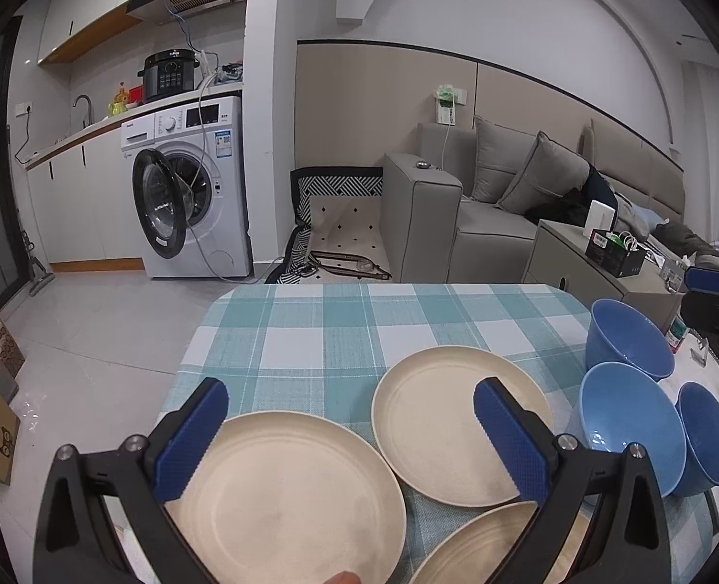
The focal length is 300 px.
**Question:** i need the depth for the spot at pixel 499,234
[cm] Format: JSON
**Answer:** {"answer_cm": 103.0}

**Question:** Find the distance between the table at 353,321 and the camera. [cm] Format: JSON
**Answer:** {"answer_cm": 41.0}

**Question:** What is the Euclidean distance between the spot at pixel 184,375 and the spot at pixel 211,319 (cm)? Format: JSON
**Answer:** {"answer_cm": 10.9}

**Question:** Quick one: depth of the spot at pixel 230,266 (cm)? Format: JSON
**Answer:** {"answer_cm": 126.9}

